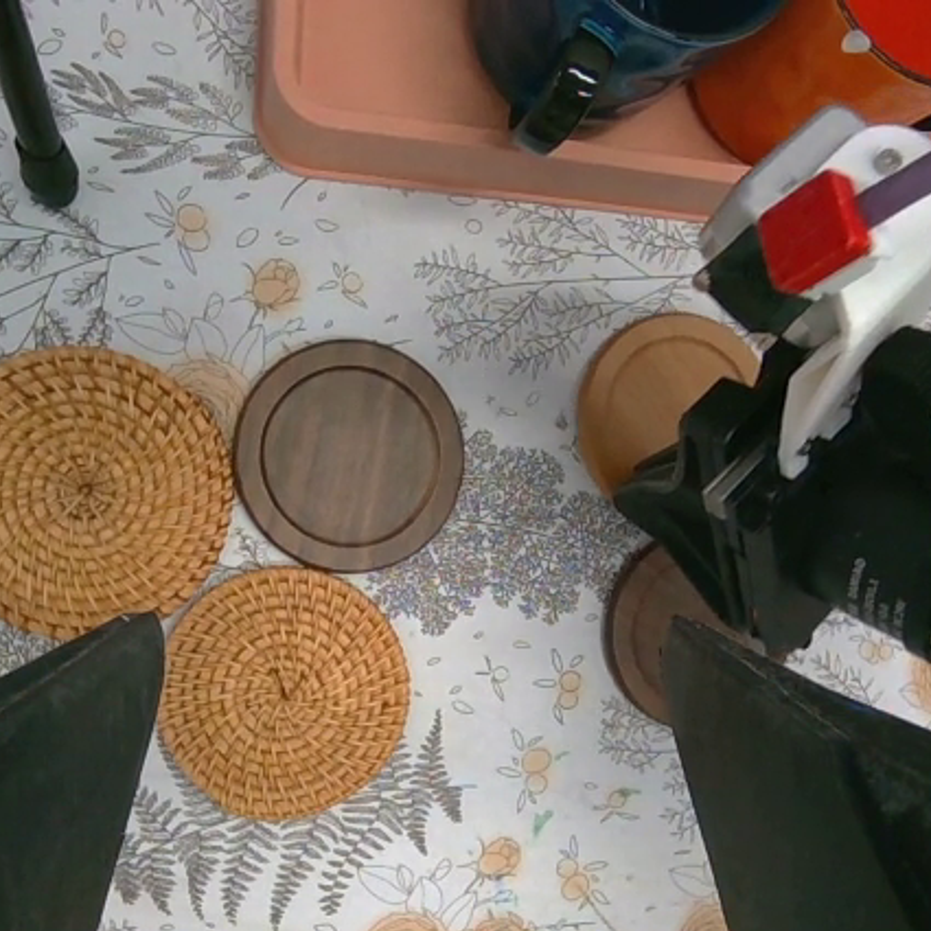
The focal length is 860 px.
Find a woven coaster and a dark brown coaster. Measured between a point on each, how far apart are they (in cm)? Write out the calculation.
Woven coaster: at (75, 469), depth ≈ 31.0 cm
Dark brown coaster: at (347, 443), depth ≈ 33.2 cm
Difference in the image plane ≈ 9.7 cm
Depth difference = 33.2 − 31.0 = 2.2 cm
Straight-line distance = √(difference in the image plane² + depth difference²) = √(9.7² + 2.2²) = 9.9 cm
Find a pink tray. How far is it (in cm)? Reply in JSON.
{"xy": [377, 93], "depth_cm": 31.9}
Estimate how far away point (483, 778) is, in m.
0.360
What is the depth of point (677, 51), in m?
0.260
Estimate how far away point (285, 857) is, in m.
0.342
